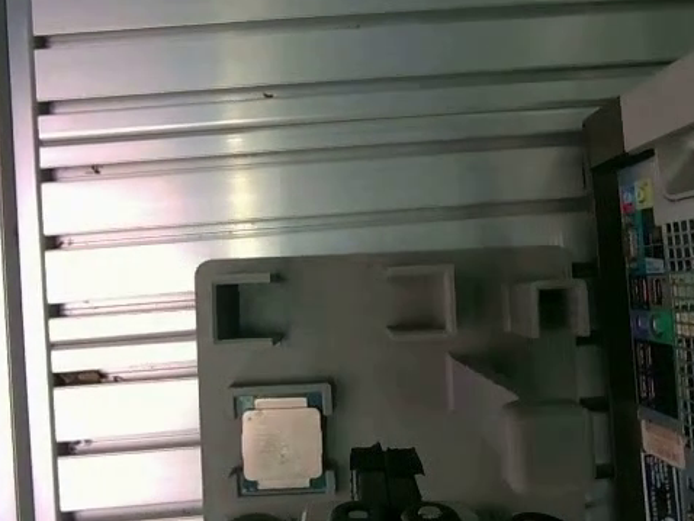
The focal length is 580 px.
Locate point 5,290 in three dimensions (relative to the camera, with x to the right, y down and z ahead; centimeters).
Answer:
(-19.8, 1.8, 33.0)

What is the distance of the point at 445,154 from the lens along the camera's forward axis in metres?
0.34

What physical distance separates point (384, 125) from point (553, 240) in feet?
0.40

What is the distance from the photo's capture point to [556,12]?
0.34 meters

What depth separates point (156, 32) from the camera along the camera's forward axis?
1.108ft

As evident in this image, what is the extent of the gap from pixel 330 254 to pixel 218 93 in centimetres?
11.6

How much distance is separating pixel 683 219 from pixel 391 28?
0.632 feet

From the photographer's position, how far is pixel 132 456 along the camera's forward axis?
1.085 feet

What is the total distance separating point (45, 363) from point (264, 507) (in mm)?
150

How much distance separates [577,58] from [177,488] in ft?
1.13

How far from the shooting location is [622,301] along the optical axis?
32.2cm

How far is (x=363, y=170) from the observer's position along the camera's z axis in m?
0.34

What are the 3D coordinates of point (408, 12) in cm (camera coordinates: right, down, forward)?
(3.7, -14.9, 34.1)

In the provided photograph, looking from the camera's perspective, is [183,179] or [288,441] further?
[183,179]

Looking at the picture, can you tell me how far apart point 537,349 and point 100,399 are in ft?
0.83

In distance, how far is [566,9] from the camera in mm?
345

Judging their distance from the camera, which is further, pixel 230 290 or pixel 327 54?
pixel 327 54

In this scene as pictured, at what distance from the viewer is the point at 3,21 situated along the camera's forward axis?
1.105 feet

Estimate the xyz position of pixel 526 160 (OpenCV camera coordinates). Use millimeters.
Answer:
(107, -60, 340)

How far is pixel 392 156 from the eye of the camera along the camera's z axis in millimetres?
339
